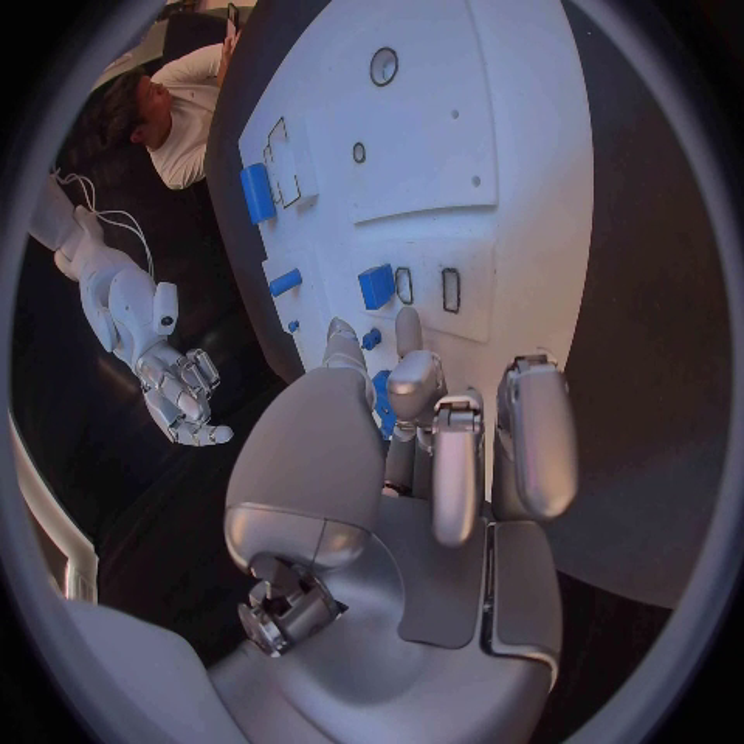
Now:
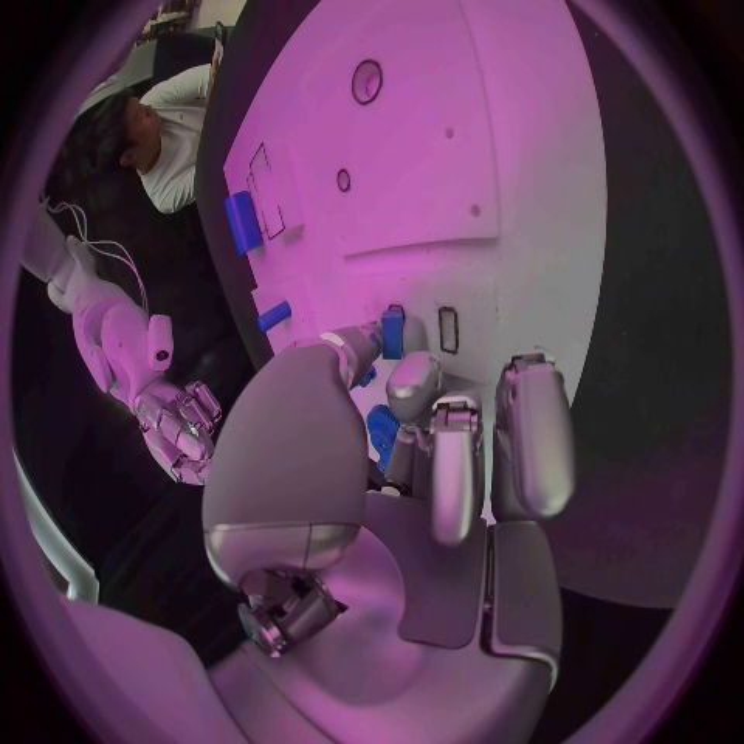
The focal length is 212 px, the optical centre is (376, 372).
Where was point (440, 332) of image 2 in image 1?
[443, 292]
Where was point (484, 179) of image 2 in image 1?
[484, 154]
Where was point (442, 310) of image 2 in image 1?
[445, 271]
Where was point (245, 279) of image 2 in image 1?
[256, 251]
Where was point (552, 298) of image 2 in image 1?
[545, 262]
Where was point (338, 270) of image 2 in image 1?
[349, 237]
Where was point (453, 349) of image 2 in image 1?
[455, 309]
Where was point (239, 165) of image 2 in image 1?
[255, 138]
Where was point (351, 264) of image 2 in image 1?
[362, 230]
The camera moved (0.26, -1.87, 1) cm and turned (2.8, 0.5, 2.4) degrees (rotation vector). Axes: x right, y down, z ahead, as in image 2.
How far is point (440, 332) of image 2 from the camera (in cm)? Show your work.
Match in image 1: (443, 292)
Lens distortion: too large to triangulate
Depth by eye ≈ 12.9 cm
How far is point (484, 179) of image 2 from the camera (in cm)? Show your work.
Match in image 1: (484, 154)
Lens distortion: too large to triangulate
Depth by eye ≈ 7.2 cm
